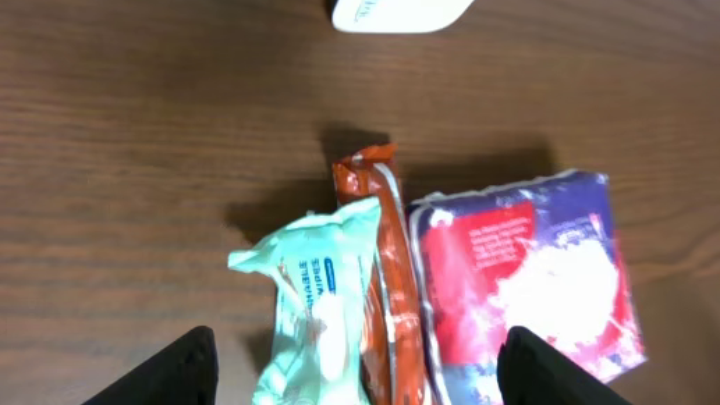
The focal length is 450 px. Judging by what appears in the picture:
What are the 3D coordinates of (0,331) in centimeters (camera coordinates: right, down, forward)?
(-16.3, 5.9, 20.4)

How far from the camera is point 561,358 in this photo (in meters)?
0.078

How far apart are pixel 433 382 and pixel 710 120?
367 millimetres

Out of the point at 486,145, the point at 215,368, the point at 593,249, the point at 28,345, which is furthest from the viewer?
the point at 486,145

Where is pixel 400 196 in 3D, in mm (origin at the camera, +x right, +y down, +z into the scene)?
(23, -3, 260)

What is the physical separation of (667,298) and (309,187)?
31.2 cm

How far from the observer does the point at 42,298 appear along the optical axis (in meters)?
0.210

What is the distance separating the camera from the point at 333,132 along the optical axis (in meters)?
0.272

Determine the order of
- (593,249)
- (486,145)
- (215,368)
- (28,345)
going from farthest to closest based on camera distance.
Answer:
(486,145), (593,249), (28,345), (215,368)

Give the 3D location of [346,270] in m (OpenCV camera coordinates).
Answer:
(-0.007, 0.033, 0.222)

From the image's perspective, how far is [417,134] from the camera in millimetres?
293

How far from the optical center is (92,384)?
8.49 inches

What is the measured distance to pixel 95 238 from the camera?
220mm

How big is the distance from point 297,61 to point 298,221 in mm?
103

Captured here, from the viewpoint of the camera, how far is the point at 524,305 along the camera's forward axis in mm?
238

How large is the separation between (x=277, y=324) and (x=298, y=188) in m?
0.076

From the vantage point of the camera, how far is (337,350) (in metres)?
0.216

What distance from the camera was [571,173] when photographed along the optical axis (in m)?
0.289

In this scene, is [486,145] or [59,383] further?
[486,145]

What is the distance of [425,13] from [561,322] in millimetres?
191

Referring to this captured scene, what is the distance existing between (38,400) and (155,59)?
0.174 meters

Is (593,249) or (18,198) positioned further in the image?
(593,249)
